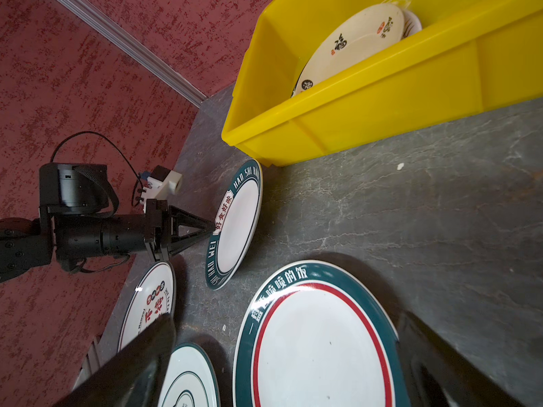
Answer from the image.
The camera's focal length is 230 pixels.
As for the spot at (237, 354) and the spot at (361, 245), the farther away is the spot at (237, 354).
The depth of the spot at (451, 25) is thirteen centimetres.
In camera coordinates, the spot at (518, 126) has a depth of seventeen centimetres.
The camera sees the spot at (524, 199) at a depth of fifteen centimetres.
The camera sees the spot at (404, 111) at a depth of twenty-one centimetres.
